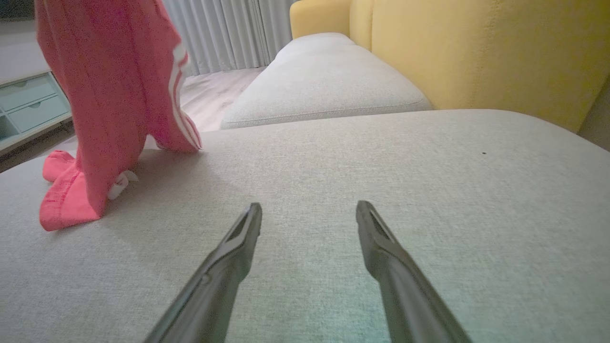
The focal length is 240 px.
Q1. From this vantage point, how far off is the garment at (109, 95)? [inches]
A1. 8.9

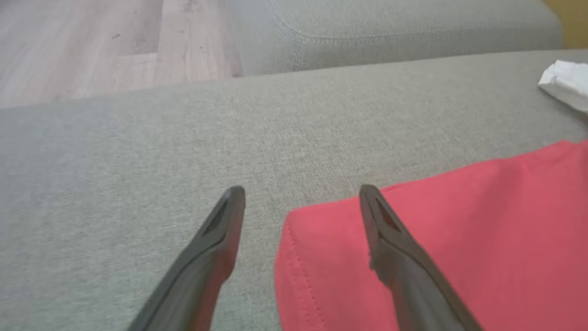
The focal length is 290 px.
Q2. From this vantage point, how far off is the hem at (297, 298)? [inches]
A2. 4.7

